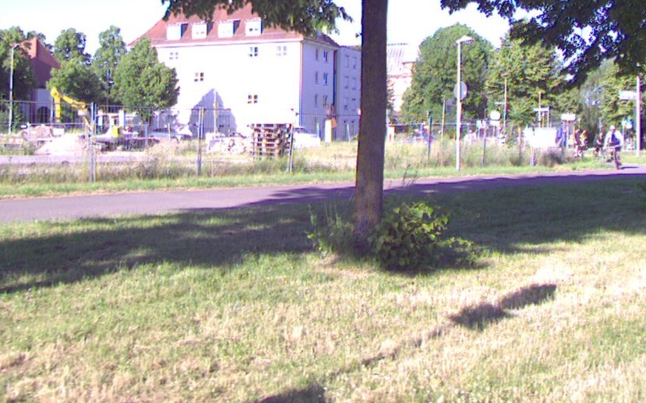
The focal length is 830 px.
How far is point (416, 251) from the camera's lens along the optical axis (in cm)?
963

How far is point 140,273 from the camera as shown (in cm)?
838

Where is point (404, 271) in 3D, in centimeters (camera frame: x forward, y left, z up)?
(931, -85, -73)

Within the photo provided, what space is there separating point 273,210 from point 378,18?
5007 millimetres

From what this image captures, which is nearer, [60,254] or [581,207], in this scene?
[60,254]

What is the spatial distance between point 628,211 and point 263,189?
744cm

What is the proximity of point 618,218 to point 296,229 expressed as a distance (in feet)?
20.4

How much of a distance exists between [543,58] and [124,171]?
65.0 m

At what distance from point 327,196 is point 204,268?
8.36 metres

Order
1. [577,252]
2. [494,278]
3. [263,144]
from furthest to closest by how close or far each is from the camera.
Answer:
[263,144] > [577,252] > [494,278]

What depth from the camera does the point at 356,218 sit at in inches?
394

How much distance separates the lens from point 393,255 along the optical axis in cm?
951

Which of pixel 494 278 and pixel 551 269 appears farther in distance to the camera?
pixel 551 269

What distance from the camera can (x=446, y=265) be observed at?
9705mm

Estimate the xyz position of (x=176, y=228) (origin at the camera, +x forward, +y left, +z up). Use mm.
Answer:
(11580, 2087, -369)

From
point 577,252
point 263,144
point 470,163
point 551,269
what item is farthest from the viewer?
point 470,163

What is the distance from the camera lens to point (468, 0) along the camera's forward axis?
12.5 m

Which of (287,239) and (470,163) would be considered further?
(470,163)

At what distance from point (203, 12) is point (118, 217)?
5.38 meters

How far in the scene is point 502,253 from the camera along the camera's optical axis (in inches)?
415

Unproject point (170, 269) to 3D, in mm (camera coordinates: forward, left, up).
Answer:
(8717, 1639, -702)

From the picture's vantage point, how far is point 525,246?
11.2 meters

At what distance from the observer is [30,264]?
8606mm
